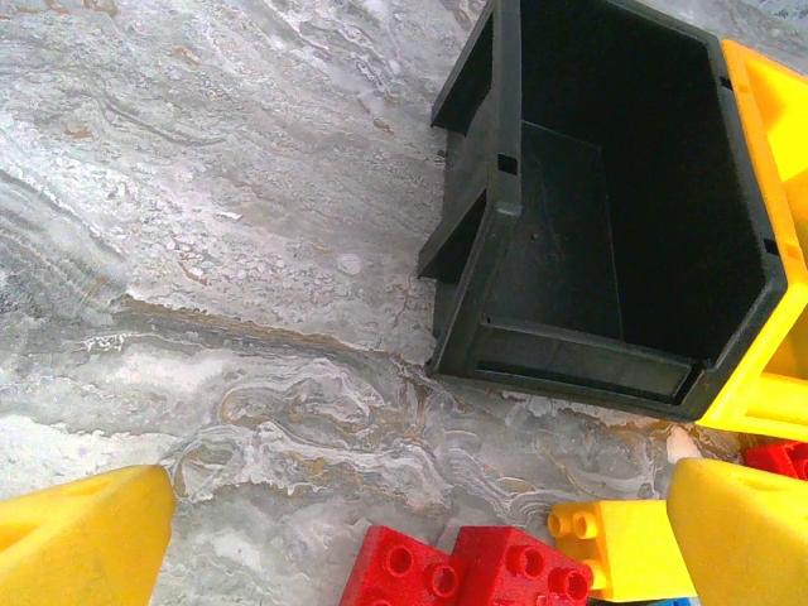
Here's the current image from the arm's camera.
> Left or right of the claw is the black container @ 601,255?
right
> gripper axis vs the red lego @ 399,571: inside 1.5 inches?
no
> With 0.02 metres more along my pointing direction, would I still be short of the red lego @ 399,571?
yes
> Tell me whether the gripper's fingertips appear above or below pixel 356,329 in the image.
below
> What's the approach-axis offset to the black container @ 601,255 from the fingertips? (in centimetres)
approximately 18.0 centimetres
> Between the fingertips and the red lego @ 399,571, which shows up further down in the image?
the red lego @ 399,571
